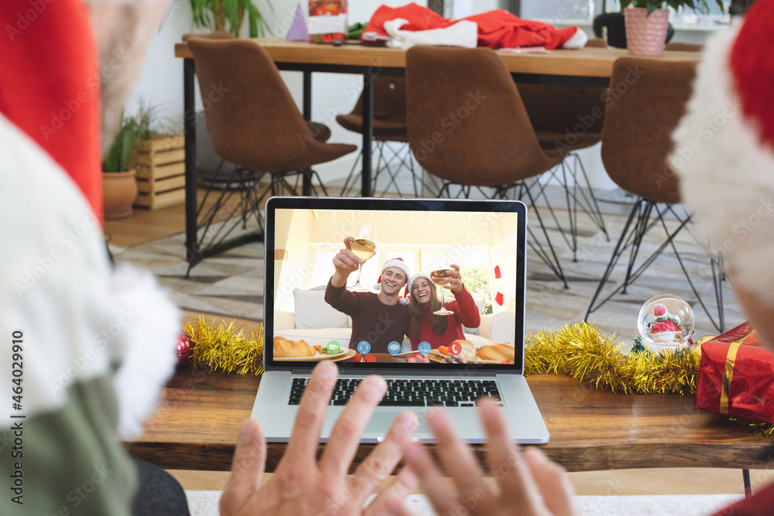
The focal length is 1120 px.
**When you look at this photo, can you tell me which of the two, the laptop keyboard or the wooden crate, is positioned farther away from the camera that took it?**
the wooden crate

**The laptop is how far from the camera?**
1.55 m

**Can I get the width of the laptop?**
0.36 m

